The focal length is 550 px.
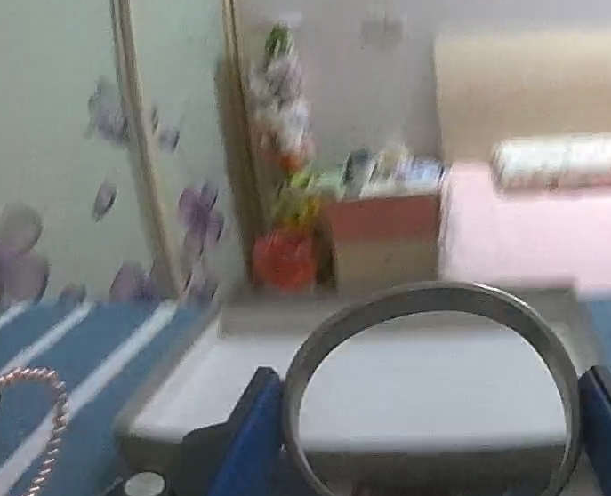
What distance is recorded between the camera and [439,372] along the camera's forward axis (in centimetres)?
39.3

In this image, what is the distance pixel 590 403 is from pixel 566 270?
4.039 ft

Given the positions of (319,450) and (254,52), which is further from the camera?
(254,52)

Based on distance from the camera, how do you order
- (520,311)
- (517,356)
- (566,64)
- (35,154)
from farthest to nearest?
(566,64), (35,154), (517,356), (520,311)

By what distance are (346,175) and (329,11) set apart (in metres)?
0.731

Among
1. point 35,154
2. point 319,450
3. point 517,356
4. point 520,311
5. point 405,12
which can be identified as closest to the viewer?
point 520,311

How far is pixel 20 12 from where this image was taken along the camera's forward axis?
1149mm

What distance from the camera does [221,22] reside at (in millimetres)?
2234

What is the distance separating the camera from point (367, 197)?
6.842 feet

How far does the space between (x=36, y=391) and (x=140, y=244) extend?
4.212 ft

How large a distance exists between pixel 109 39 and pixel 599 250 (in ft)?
5.061

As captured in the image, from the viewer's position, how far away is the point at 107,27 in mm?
1507

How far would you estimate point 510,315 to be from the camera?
0.125m

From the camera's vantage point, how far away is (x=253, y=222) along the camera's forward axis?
2.523 meters

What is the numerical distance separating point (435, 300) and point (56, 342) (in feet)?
1.761

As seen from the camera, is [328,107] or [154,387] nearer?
[154,387]

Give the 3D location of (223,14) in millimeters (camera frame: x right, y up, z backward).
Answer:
(-401, 1015, -2258)

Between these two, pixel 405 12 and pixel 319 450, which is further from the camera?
pixel 405 12

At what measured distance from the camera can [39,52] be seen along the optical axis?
48.71 inches

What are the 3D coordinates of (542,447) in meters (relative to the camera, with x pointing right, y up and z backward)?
(0.123, -0.109, -0.259)

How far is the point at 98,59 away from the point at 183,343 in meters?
1.326

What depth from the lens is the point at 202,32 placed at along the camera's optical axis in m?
2.070

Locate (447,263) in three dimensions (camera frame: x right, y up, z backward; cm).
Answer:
(36.6, -4.1, -138.0)
